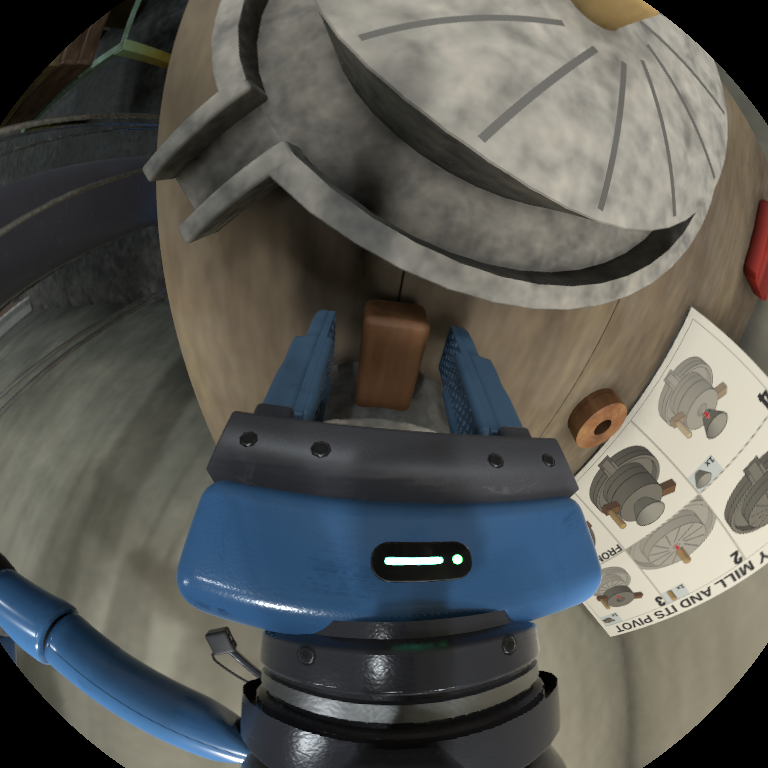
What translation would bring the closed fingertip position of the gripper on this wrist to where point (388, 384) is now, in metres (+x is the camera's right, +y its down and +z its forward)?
(-0.001, 0.024, -0.005)

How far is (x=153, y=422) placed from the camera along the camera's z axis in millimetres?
493

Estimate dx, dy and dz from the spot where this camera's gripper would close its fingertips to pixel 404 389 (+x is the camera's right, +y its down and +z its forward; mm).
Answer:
(7, 27, -3)

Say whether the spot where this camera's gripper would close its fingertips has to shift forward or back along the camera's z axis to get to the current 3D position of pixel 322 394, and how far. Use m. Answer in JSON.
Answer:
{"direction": "back", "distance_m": 0.032}

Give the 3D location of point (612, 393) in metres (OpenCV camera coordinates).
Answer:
(0.217, 0.009, 0.203)

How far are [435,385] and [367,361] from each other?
0.076 m

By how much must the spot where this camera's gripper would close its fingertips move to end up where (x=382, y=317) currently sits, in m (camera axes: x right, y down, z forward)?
(-0.004, -0.006, -0.027)

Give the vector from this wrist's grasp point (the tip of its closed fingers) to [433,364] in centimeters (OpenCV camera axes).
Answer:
(3.1, 1.0, 4.3)

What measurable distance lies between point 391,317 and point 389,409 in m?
0.056

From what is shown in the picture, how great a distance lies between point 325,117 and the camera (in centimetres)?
7.4

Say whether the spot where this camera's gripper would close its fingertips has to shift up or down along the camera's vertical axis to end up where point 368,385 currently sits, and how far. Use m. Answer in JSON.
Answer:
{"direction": "down", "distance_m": 0.025}

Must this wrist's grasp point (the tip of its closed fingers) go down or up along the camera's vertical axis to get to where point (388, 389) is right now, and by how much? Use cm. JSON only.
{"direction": "down", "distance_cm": 2.7}

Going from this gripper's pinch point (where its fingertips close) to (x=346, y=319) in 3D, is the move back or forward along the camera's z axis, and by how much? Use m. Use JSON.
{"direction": "forward", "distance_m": 0.021}

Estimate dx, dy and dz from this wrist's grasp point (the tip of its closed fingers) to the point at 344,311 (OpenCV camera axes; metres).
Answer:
(-0.028, -0.021, 0.017)

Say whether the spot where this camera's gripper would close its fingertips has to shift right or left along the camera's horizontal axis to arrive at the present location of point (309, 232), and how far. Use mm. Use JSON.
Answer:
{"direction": "left", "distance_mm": 45}

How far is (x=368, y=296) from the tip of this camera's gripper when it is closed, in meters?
0.033

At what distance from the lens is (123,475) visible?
0.373m

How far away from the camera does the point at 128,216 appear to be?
28.7cm

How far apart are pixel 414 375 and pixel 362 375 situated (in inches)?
1.05

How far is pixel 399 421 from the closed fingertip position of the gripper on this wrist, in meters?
0.045
